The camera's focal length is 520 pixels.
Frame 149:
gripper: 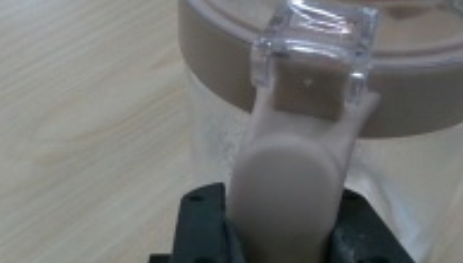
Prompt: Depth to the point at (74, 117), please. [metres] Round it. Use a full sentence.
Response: The z-distance from the camera to the point at (74, 117) is 0.23m.

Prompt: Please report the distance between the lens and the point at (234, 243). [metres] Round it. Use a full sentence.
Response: Judging by eye, the point at (234, 243) is 0.08m from the camera.

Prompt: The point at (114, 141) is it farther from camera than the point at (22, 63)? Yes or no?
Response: no

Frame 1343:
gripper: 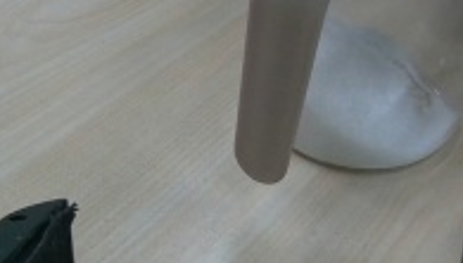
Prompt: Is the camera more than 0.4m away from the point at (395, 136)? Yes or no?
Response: no

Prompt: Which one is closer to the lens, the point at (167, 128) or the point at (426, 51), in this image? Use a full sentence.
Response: Measured from the camera, the closer of the point at (167, 128) and the point at (426, 51) is the point at (426, 51).

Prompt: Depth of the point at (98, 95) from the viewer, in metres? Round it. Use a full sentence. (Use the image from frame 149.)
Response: The distance between the lens and the point at (98, 95) is 0.24m.

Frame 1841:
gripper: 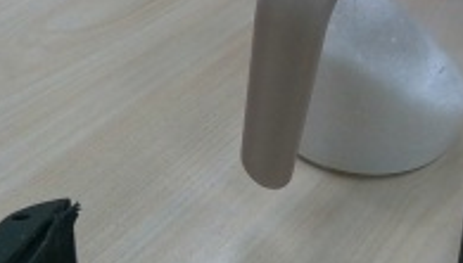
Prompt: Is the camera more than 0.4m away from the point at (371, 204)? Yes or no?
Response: no

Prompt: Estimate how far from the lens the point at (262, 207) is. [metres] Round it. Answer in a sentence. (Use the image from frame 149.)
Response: The distance from the camera to the point at (262, 207) comes out to 0.08m.

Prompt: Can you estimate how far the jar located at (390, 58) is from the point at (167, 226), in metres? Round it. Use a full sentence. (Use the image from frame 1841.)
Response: From the point at (167, 226) to the jar located at (390, 58) it is 0.09m.

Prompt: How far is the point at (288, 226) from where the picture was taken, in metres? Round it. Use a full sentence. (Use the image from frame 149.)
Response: From where the picture was taken, the point at (288, 226) is about 0.08m away.

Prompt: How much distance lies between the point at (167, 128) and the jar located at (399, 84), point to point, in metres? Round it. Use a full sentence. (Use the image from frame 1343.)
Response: The actual distance between the point at (167, 128) and the jar located at (399, 84) is close to 0.08m.

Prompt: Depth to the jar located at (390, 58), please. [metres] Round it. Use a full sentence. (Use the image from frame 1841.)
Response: From the lens, the jar located at (390, 58) is about 0.16m away.

